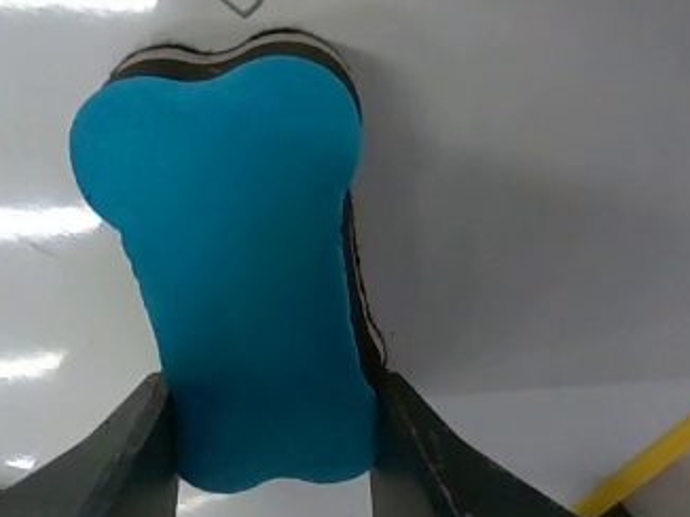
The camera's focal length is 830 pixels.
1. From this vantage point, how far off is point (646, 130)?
~0.135 m
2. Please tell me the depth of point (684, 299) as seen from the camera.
~0.153 m
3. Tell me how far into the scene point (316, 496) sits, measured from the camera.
~0.176 m
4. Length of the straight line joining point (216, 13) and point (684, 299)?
~0.096 m
